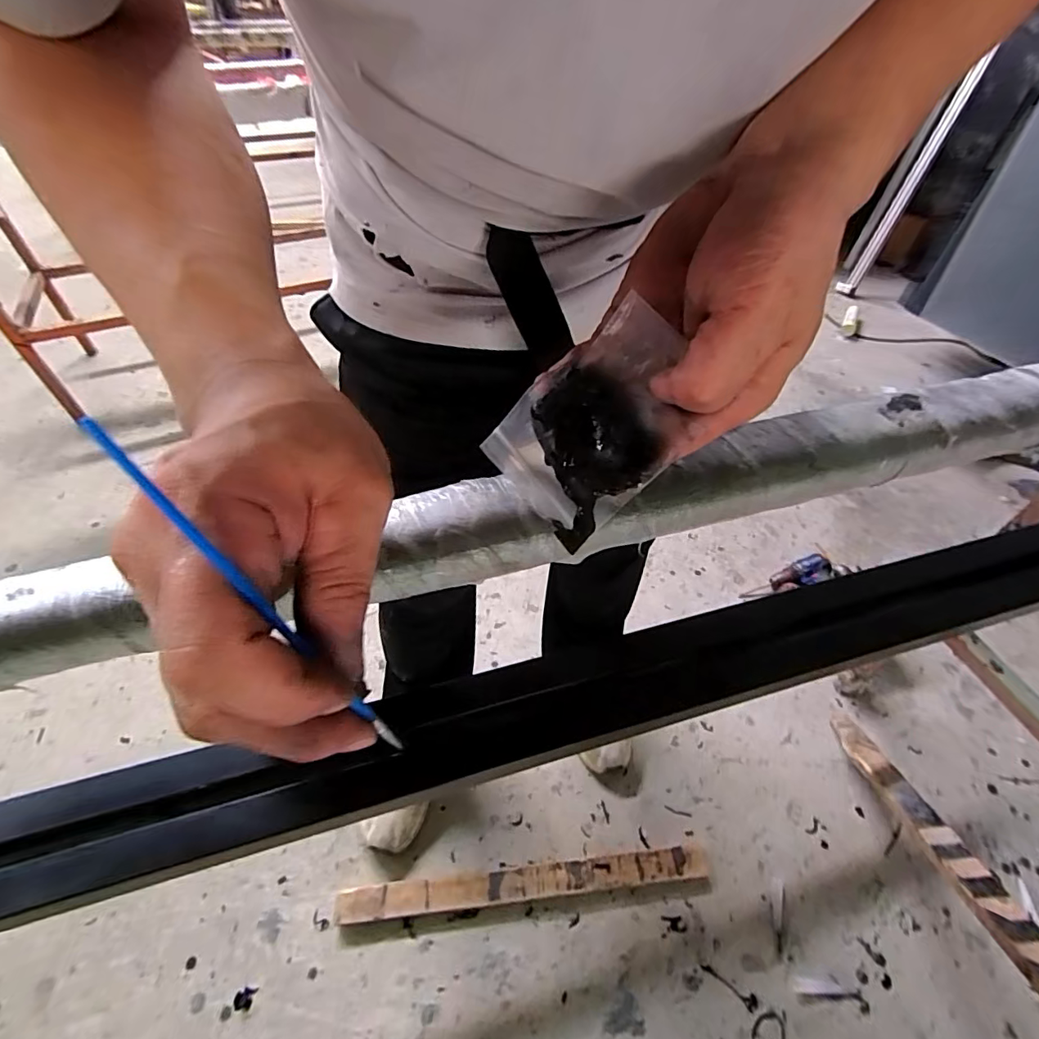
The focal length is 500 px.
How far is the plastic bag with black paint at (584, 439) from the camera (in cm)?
22.7
